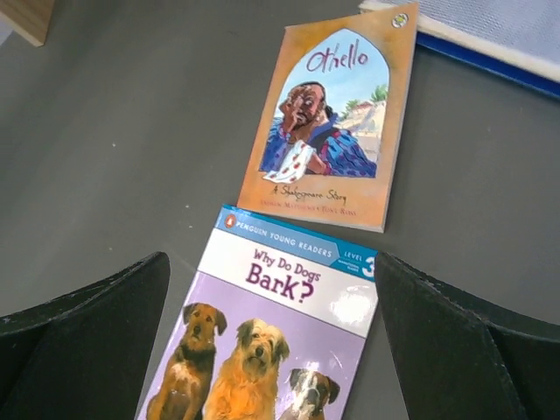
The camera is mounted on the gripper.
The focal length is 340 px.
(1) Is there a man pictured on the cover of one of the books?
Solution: Yes, a bearded man is painted on one of the covers.
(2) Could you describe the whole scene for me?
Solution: Two thin paperback books lie on a dark grey surface, an orange one titled Othello and a purple and white one titled Why Do Dogs Bark?. The dark fingers of a gripper reach in from the left and right on either side of the dog book. Part of a white and blue object shows in the top right corner, and a bit of something tan is at the top left.
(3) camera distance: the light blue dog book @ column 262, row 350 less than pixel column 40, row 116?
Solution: Yes
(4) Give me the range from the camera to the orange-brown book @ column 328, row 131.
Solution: Roughly 29.6cm
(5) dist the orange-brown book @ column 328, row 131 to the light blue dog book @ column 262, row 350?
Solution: Roughly 18.9cm
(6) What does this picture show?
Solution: It shows a gripper's dark fingers over two children's books, Othello and Why Do Dogs Bark?, lying on a dark grey surface.
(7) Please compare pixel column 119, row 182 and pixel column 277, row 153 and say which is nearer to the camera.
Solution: Pixel column 277, row 153
